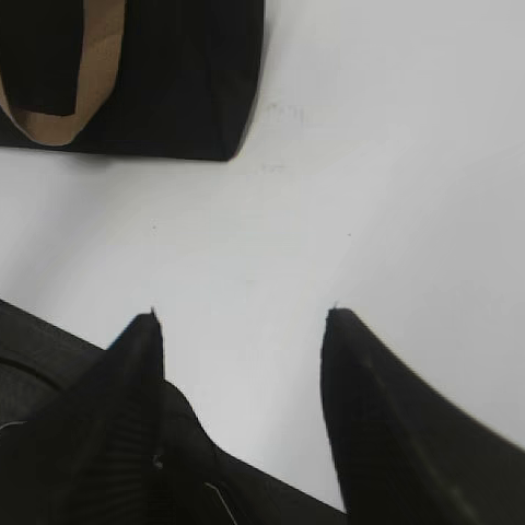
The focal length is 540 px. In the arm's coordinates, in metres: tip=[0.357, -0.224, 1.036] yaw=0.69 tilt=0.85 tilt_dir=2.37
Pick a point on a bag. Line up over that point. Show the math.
Bag: at (126, 77)
Where the gripper would land: (288, 436)
Error right in the picture ~ -0.096 m
Error up in the picture ~ 0.228 m
Picture right, in the arm's axes = (cos(yaw), sin(yaw)) = (cos(0.69), sin(0.69)) = (0.771, 0.637)
Picture up, in the arm's axes = (-sin(yaw), cos(yaw)) = (-0.637, 0.771)
Move = error right * picture right + error up * picture up = -0.096 * (0.771, 0.637) + 0.228 * (-0.637, 0.771) = (-0.219, 0.115) m
Target = tip + move = (0.357, -0.224) + (-0.219, 0.115) = (0.138, -0.109) m
Distance to move = sqrt((-0.219)**2 + 0.115**2) = 0.247 m
Lined up before the move (within 0.02 m)? 0.247 >= 0.02, so no
